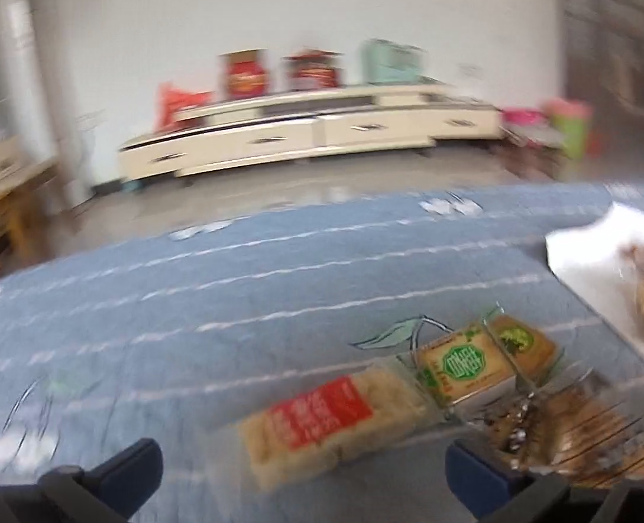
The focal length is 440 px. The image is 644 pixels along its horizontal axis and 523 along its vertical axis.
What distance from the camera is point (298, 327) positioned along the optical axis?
0.988 ft

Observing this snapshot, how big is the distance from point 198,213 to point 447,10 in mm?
2022

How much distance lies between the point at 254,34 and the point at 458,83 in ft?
4.292

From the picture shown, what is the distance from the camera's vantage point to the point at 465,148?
2772mm

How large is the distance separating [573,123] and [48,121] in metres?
3.256

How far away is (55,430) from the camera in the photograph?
8.90 inches

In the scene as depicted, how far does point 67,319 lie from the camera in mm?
344

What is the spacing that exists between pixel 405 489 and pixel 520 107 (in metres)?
3.152

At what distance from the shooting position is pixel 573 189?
0.522 m

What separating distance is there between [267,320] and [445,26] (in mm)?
2846

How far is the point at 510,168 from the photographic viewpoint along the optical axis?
7.669 ft

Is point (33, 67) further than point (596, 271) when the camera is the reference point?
Yes

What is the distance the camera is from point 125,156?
244.6 cm

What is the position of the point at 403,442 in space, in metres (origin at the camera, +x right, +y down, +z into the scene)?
(0.040, 0.086, 0.200)

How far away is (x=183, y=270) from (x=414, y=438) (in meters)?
0.269

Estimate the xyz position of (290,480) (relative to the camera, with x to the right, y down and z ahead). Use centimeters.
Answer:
(-1.4, 10.0, 18.8)

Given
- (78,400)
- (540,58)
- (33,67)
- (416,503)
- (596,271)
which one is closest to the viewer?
(416,503)

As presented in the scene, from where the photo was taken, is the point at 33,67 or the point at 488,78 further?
the point at 488,78

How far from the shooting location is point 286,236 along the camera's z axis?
0.434 meters

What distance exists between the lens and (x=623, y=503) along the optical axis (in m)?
0.067

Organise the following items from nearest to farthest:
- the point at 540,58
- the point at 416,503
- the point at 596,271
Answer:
1. the point at 416,503
2. the point at 596,271
3. the point at 540,58

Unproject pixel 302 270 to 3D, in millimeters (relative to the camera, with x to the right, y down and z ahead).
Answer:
(-16, 7, 371)
